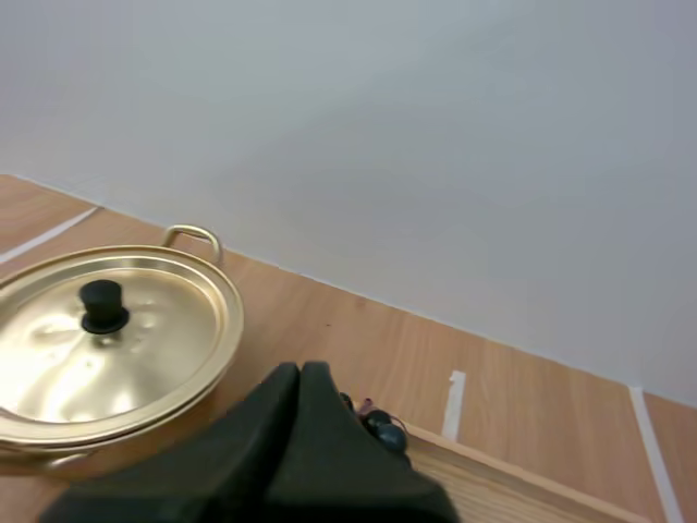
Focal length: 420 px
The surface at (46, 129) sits 47.7 cm from the camera.
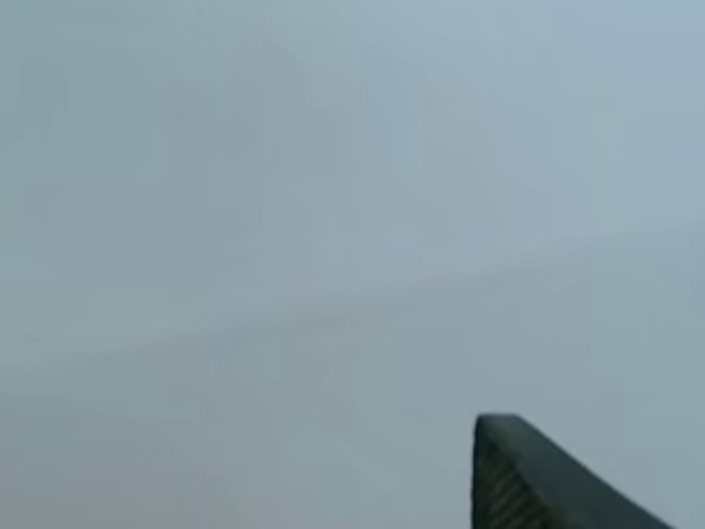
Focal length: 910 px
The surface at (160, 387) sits 38.8 cm from the camera.
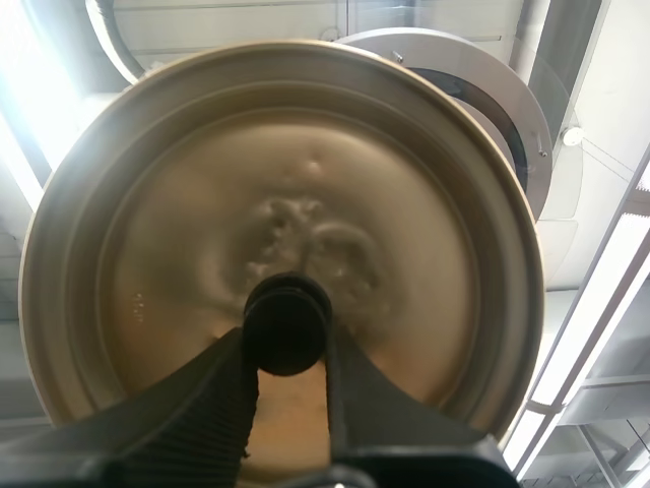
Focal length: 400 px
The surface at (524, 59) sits 135.6 cm from the camera.
